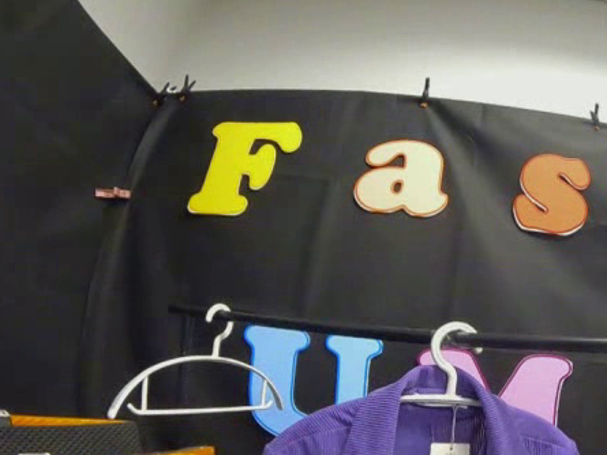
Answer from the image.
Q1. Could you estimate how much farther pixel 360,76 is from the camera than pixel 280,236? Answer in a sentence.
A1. I'd say 24.2 in.

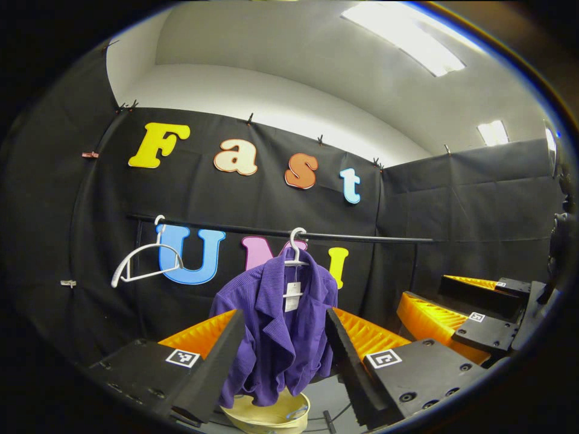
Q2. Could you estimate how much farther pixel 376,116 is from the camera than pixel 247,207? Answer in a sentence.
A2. I'd say 41.2 in.

